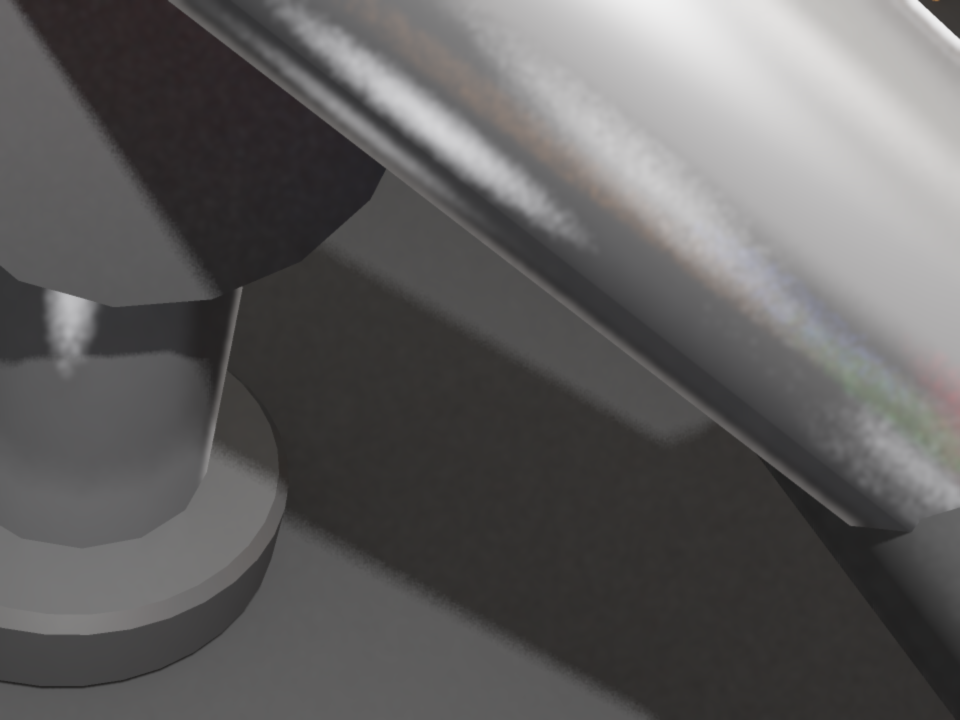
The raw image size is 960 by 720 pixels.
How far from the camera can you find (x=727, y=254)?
0.574 feet

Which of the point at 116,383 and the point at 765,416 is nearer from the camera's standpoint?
the point at 765,416

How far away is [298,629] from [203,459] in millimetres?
68

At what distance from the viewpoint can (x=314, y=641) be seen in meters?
0.384

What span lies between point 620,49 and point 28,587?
0.248 m

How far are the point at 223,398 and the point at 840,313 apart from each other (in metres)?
0.269

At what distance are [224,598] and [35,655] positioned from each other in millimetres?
56

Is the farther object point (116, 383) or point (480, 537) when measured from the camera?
point (480, 537)

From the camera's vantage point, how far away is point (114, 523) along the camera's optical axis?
342 mm

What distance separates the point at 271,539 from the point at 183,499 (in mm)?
31

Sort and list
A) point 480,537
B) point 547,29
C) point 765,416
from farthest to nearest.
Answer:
point 480,537
point 765,416
point 547,29

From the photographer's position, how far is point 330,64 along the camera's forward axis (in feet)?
0.568

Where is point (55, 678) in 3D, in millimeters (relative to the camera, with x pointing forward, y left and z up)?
(340, 125, -94)

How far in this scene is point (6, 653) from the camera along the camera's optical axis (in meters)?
0.330

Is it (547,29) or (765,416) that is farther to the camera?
(765,416)

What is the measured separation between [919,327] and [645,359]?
0.154ft

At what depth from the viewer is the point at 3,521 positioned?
339 mm

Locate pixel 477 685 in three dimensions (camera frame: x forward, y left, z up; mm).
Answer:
(389, 1, -110)

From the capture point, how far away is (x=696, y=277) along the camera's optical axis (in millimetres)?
178

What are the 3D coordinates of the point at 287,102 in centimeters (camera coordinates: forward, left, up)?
(24.2, 4.0, 5.4)

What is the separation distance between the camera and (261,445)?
39.3cm

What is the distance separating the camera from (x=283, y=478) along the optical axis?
38.7 centimetres

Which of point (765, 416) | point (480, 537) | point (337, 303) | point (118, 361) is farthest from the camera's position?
point (337, 303)
